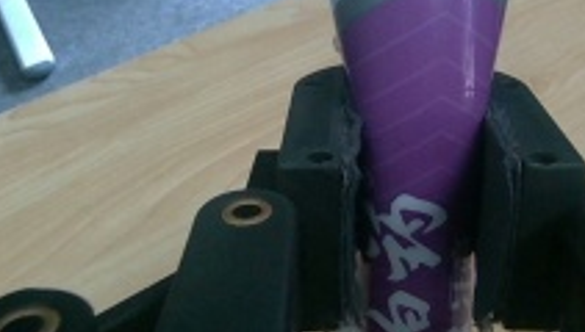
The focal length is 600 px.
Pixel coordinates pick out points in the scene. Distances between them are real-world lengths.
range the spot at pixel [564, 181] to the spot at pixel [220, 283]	4.4 cm
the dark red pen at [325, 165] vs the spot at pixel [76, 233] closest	no dark red pen in this image
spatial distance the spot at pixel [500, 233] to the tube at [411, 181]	1.5 cm
